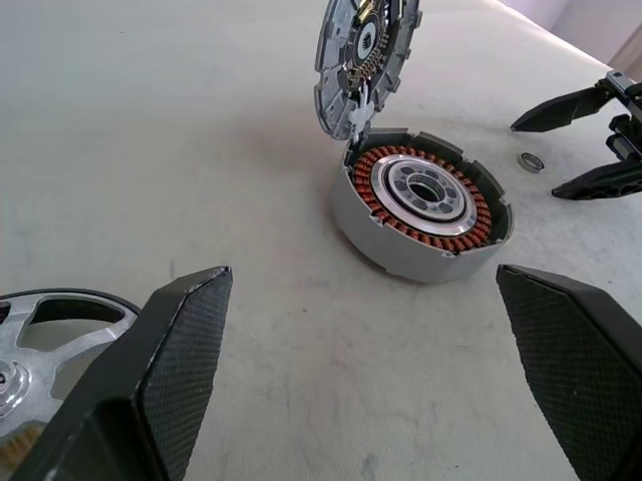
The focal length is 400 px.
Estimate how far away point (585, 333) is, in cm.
6.9
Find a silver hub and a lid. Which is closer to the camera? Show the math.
Silver hub: pixel (417, 190), depth ≈ 21.4 cm
Lid: pixel (366, 34), depth ≈ 18.4 cm
Compare the depths: 18.4 < 21.4
Closer to the camera: lid
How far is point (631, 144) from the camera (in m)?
0.274
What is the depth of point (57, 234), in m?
0.168
